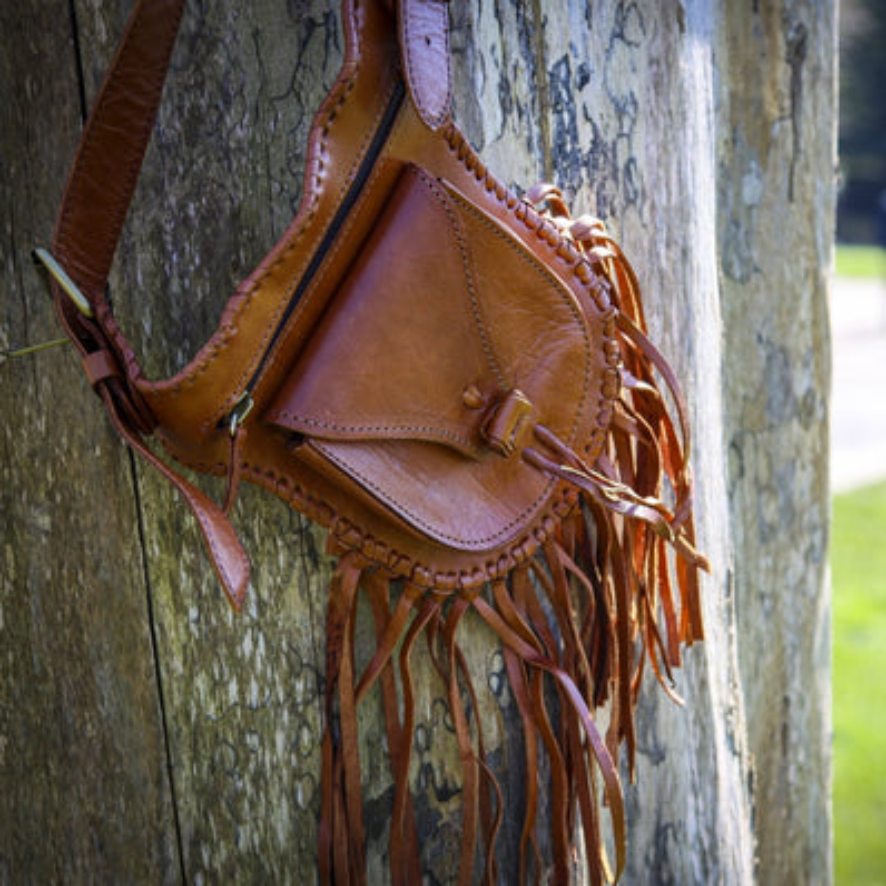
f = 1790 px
the metal zipper real-world length	6.0 inches
distance camera to the strap buckle seen at [65, 281]	28.5 inches
camera-to-metal zipper distance	28.4 inches
